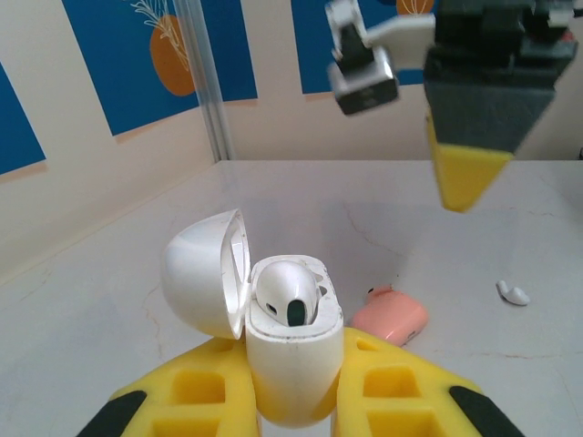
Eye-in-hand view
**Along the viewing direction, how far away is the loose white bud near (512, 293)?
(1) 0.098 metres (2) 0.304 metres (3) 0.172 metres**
(2)

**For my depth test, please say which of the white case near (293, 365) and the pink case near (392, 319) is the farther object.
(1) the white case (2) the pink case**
(2)

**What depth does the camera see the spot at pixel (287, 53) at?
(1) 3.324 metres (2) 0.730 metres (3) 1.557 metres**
(2)

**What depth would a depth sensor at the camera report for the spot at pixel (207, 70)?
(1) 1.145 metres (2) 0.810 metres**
(2)

